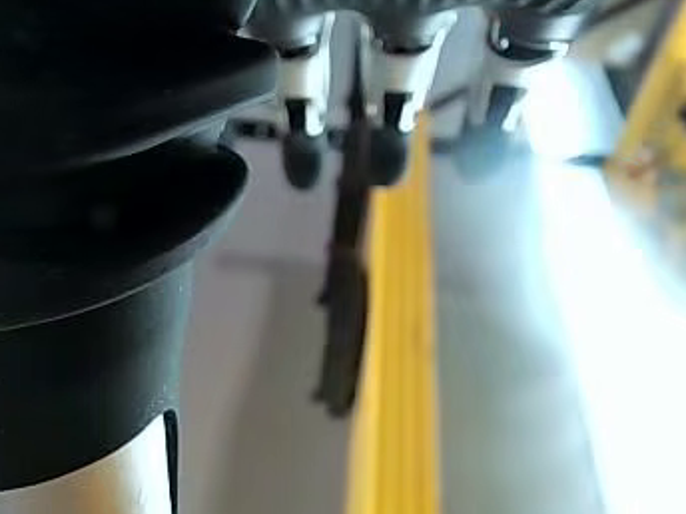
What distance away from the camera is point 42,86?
5.0 centimetres

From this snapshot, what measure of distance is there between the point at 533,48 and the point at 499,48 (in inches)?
0.43

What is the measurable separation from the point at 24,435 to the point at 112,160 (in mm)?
37

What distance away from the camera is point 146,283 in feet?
0.211

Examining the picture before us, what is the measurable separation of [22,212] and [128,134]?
0.013m

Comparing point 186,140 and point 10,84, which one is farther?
point 186,140

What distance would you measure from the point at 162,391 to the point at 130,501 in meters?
0.017

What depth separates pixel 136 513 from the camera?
8.8 cm

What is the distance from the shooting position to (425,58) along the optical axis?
0.154 metres

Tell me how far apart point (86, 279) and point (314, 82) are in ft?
0.358

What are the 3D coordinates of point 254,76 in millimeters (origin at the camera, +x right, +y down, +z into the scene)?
(-10, -21, 68)

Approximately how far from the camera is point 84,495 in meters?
0.080

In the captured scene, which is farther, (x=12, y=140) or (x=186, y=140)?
(x=186, y=140)

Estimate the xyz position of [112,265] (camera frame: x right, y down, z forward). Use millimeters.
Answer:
(-23, 1, 60)

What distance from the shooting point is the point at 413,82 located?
159mm

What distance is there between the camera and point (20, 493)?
7.6 centimetres

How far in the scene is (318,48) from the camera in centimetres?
15.1

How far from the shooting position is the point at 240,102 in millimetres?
67

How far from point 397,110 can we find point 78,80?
0.407 ft

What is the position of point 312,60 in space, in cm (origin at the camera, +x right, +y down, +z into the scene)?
(-0.8, -5.0, 15.1)
